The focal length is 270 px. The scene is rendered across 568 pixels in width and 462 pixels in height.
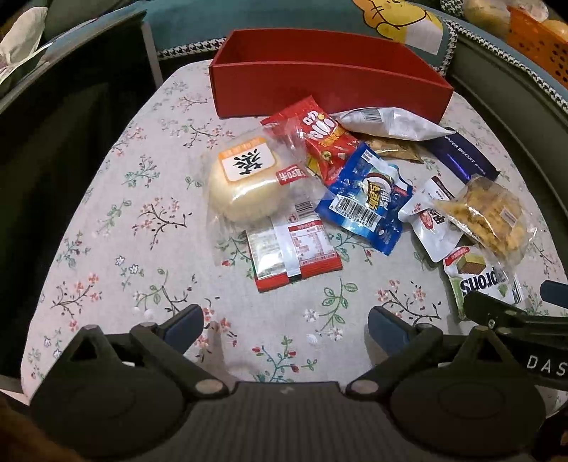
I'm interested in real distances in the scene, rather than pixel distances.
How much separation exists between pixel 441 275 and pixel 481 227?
54 mm

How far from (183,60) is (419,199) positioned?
0.550 m

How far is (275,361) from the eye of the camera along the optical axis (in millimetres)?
161

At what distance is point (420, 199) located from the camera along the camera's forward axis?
203mm

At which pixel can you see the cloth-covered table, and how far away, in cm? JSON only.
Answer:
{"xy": [117, 242], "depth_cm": 20.1}

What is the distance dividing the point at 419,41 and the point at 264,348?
66.8 centimetres

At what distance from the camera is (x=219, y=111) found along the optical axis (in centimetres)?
27.3

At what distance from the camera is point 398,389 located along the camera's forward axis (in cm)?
5.5

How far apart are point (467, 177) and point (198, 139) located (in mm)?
305

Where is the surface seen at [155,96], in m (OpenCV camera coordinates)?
(-0.207, -0.238, 0.333)

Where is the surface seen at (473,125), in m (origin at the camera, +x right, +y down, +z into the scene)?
(0.308, -0.199, 0.322)

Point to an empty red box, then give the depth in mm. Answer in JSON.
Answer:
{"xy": [319, 89], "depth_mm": 253}

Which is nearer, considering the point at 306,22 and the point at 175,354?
the point at 175,354

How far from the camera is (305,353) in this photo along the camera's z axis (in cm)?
16.4

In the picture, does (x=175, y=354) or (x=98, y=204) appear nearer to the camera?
(x=175, y=354)

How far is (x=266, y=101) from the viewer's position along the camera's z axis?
10.50 inches

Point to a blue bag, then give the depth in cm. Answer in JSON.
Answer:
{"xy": [369, 198], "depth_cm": 20.5}

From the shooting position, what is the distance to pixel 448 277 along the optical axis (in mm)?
180

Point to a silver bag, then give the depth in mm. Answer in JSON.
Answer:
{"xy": [390, 122], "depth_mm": 239}

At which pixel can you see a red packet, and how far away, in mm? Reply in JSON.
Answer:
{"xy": [294, 259], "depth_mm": 187}

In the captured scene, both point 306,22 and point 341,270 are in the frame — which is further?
point 306,22

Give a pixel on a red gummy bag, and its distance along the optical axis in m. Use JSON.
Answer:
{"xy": [323, 141], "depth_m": 0.232}

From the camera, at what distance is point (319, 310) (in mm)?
178
